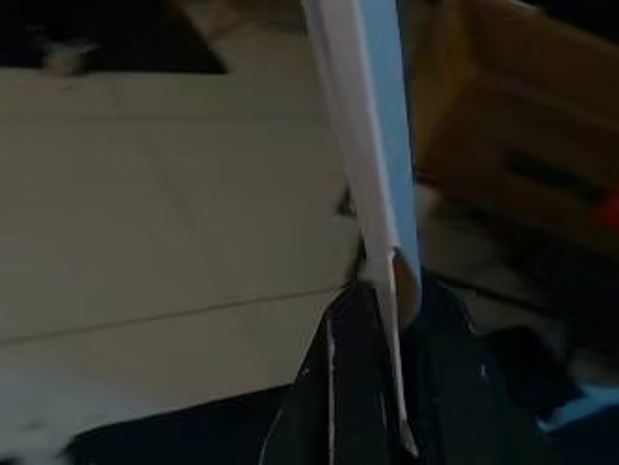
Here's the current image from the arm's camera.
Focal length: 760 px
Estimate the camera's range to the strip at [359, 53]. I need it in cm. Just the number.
8.5

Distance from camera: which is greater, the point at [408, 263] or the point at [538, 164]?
point at [538, 164]

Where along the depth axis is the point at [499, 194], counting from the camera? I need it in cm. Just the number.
92.7

